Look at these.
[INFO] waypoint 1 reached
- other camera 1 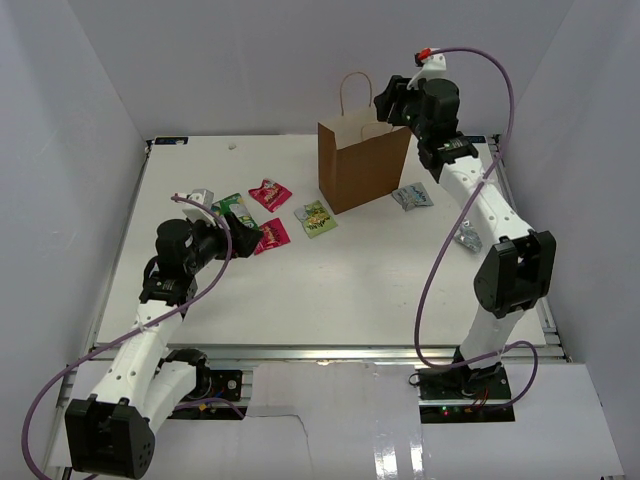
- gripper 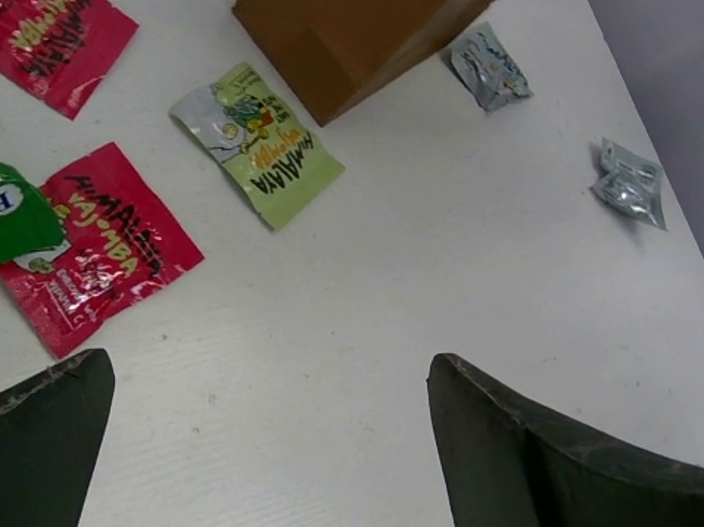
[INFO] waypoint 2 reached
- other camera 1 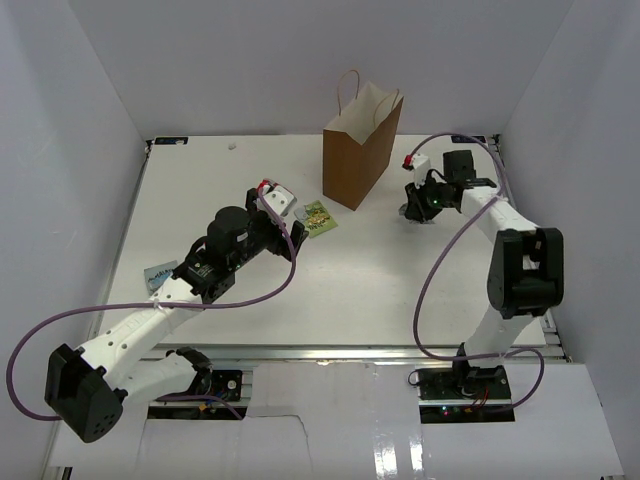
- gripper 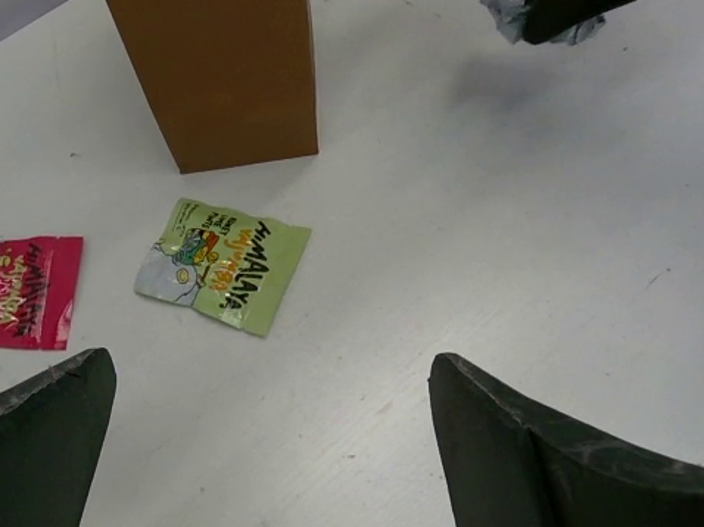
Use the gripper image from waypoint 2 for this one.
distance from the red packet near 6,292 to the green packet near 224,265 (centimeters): 16
